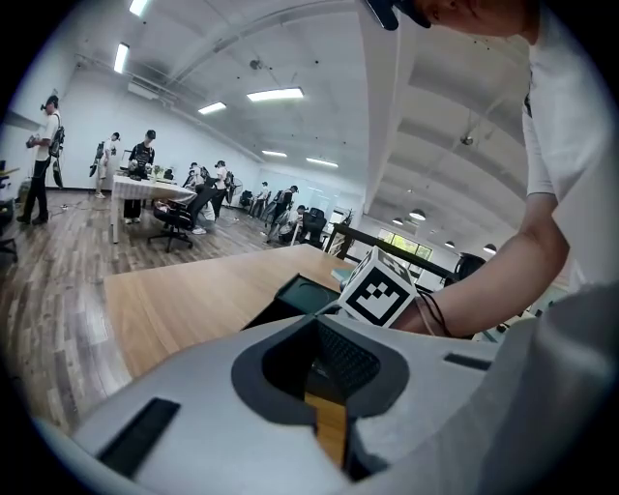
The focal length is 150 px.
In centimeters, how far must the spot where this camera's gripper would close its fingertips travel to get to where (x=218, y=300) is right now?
30.3

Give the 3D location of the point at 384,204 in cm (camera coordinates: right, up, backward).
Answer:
(289.6, 157.4, -526.7)

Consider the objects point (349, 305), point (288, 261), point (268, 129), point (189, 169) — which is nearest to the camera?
point (349, 305)

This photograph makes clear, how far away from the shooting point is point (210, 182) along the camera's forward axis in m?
1.86

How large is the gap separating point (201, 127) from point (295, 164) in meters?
3.71

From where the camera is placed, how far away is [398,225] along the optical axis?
515.3 centimetres

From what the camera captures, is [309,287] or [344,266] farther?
[344,266]

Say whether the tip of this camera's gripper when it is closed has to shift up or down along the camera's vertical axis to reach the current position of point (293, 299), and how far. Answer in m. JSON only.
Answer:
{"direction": "down", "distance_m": 0.069}

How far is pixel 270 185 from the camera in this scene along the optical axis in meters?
5.52

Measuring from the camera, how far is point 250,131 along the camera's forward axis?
471.9cm

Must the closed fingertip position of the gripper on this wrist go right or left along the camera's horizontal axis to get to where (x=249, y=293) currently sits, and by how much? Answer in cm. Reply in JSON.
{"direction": "left", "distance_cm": 17.5}

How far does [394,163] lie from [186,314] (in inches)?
215.22

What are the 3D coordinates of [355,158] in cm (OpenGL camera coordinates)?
(162.4, 313.8, -471.7)

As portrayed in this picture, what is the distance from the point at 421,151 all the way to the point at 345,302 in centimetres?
459.3

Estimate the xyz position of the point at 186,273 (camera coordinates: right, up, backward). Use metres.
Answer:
(-0.339, -0.078, -0.324)

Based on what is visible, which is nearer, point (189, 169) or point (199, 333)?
point (199, 333)

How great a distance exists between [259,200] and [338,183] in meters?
3.14

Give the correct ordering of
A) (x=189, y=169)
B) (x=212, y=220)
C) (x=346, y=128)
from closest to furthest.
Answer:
(x=212, y=220) < (x=346, y=128) < (x=189, y=169)

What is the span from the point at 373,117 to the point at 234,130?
18.366 ft

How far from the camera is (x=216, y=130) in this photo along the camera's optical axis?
370.4cm

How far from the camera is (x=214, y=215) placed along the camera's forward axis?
246.6 cm

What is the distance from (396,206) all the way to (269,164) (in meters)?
5.43

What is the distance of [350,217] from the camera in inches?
198.84

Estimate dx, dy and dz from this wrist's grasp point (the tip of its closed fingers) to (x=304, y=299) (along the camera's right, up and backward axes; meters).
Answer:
(-0.023, -0.075, -0.219)

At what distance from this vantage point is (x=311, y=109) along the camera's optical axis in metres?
2.93

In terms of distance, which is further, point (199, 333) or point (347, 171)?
point (347, 171)

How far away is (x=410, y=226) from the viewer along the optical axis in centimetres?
504.3
